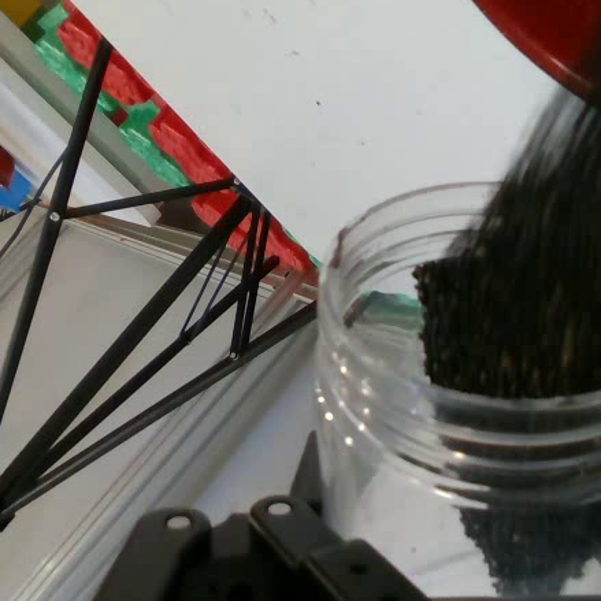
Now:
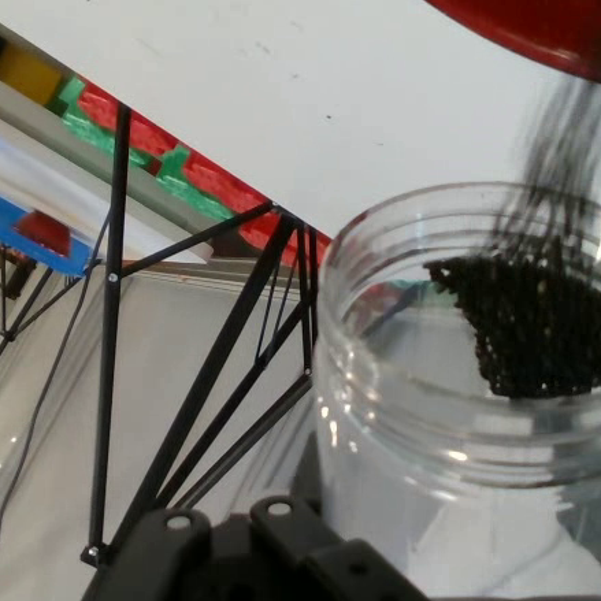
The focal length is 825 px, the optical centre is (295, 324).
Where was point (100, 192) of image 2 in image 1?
[58, 129]
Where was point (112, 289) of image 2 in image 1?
[52, 226]
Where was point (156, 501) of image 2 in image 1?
[48, 454]
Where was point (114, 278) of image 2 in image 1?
[55, 217]
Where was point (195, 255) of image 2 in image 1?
[140, 215]
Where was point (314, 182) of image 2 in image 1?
[284, 168]
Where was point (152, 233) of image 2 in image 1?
[102, 183]
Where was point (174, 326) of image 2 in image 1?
[101, 283]
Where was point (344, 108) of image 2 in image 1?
[335, 99]
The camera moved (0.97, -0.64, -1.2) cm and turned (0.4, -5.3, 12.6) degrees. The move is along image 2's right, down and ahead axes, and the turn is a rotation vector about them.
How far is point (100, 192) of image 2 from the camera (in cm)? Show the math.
Same point in image 1: (58, 129)
Lens distortion: small
With the camera's turn undone = (58, 129) rotated by (-0.4, 5.3, -12.6) degrees = (103, 186)
Parallax in y = 186 - 192 = -6 px, too small to triangulate
Estimated depth ≈ 122.6 cm
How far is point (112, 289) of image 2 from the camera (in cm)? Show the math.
Same point in image 1: (52, 226)
Lens distortion: small
With the camera's turn undone = (52, 226) rotated by (-0.4, 5.3, -12.6) degrees = (118, 280)
Parallax in y = 280 - 289 = -9 px, too small to triangulate
Estimated depth ≈ 88.1 cm
